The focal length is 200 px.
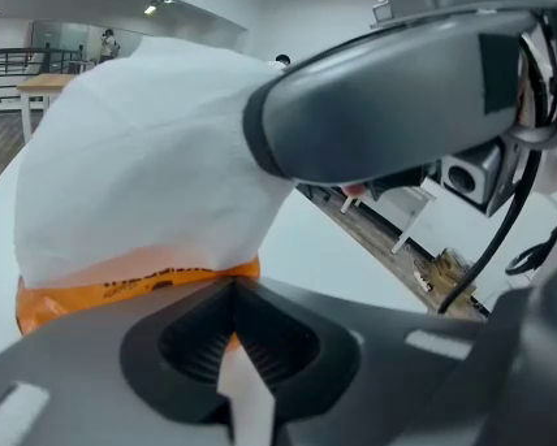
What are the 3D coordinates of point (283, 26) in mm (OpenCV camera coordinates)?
(260, -3098, 2250)

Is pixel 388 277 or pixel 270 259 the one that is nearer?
pixel 270 259

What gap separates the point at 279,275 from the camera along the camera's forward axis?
0.241 m

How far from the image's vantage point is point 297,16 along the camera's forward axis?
6.757 ft

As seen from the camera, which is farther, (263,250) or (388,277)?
(388,277)

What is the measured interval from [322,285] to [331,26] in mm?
3225

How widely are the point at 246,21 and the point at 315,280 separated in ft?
13.734

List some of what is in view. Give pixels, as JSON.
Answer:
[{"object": "orange pack", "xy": [126, 289]}]

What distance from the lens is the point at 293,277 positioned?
0.247 m

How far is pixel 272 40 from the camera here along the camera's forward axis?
2.441 m

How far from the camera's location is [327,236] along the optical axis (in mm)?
348

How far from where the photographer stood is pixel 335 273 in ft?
0.921

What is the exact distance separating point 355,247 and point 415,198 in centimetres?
237.6

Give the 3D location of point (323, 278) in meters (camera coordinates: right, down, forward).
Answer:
(0.059, 0.074, 0.265)

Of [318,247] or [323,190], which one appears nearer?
[318,247]

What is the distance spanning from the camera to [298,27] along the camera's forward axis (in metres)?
2.135

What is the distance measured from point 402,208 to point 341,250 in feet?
7.985

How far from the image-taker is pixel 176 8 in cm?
258.5
